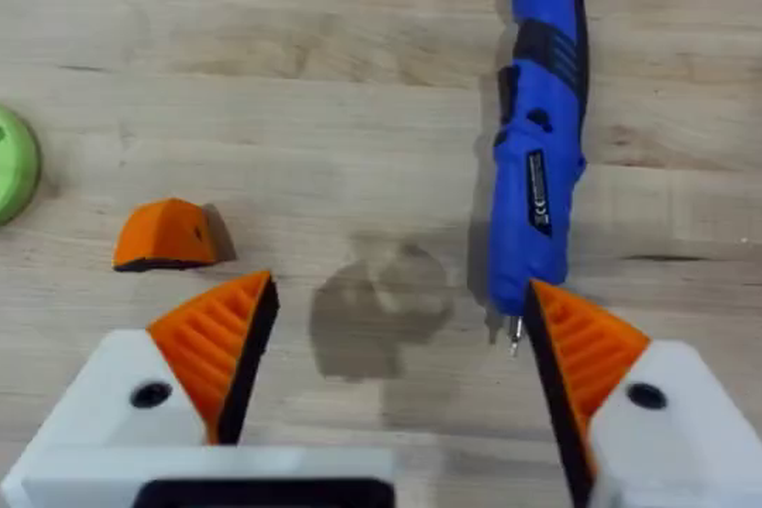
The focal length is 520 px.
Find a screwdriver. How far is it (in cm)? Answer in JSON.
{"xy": [538, 148], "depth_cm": 30.0}
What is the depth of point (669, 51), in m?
0.342
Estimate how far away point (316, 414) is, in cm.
33.7
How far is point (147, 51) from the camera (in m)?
0.350
